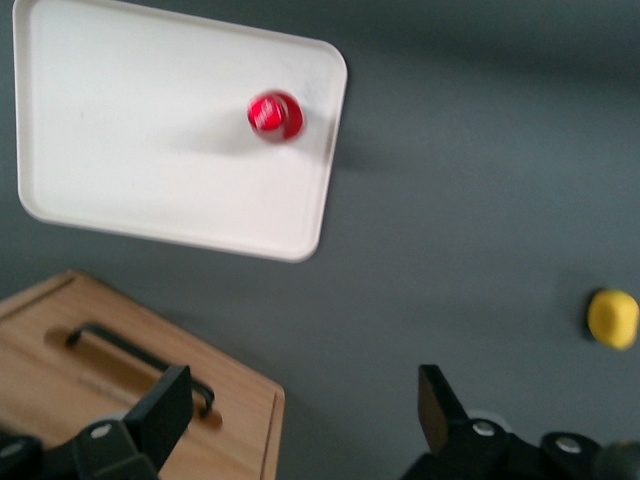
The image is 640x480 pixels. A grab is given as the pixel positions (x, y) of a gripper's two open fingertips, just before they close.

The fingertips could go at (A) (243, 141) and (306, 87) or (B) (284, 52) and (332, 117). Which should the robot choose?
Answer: A

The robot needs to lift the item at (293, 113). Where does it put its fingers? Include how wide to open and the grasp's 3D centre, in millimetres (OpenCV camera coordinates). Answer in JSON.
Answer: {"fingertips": [[251, 142], [302, 89]], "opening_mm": 70, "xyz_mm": [-47, -119, 370]}

